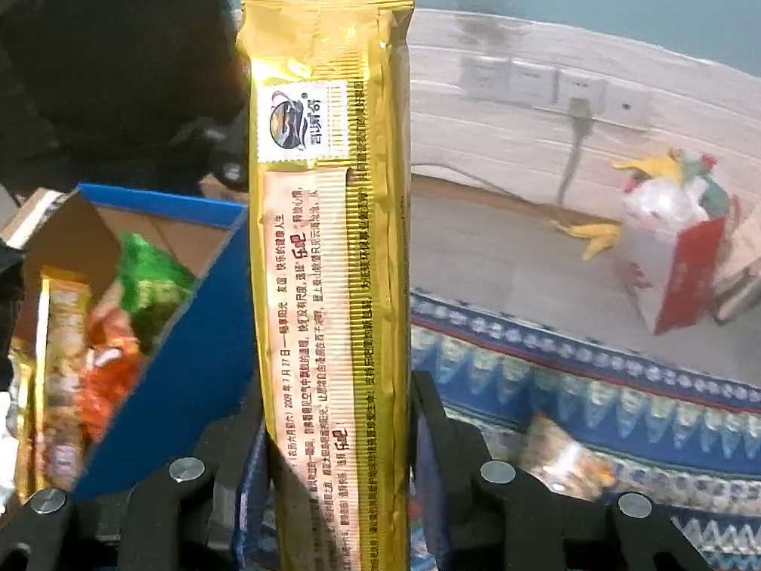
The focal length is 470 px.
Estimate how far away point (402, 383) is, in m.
0.094
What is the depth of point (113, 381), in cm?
29.4
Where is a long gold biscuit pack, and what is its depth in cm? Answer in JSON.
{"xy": [330, 62], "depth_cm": 8.8}
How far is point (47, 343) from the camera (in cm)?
28.2
